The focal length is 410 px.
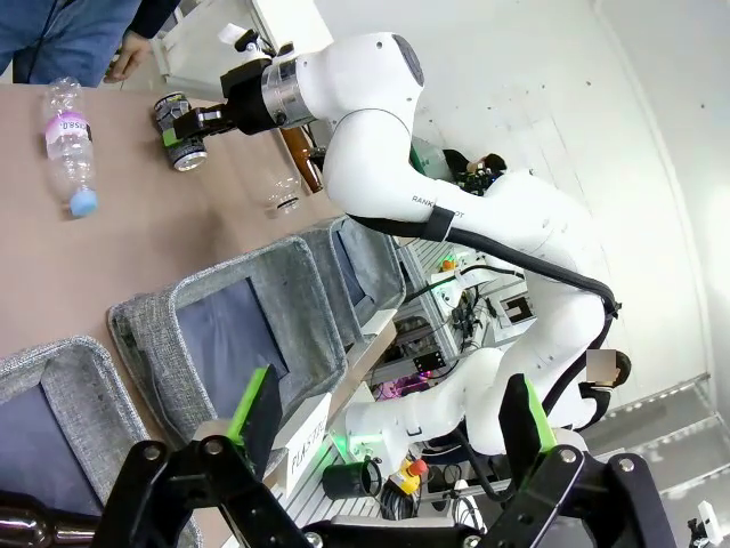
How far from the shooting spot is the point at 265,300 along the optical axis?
1.978 feet

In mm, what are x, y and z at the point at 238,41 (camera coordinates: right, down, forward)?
(-165, -312, 463)

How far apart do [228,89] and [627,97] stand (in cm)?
335.6

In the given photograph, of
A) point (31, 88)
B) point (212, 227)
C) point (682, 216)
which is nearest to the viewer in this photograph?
point (31, 88)

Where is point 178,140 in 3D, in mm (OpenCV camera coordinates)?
(-255, -190, 506)

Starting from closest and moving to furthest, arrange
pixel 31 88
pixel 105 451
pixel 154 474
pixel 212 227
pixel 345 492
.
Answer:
pixel 154 474, pixel 105 451, pixel 31 88, pixel 212 227, pixel 345 492

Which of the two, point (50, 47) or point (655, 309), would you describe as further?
point (655, 309)

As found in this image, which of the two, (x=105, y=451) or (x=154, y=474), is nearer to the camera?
(x=154, y=474)

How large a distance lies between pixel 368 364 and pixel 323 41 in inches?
46.52

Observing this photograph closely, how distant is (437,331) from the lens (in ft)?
6.752

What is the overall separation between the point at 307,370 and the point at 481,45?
125.01 inches

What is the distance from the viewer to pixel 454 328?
2.173 metres

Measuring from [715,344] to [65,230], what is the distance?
431.8 centimetres

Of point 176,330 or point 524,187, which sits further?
point 524,187

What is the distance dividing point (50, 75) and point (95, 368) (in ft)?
1.534

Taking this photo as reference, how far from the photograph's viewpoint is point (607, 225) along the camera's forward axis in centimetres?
297.6

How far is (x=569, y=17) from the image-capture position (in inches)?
100.58

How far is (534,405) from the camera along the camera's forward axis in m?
0.113

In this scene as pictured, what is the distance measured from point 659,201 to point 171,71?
3591mm

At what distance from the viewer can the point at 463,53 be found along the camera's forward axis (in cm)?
292.0

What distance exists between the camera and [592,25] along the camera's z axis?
251.8 centimetres

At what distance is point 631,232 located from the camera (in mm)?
2919

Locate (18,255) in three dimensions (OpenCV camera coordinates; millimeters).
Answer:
(-346, -25, 309)
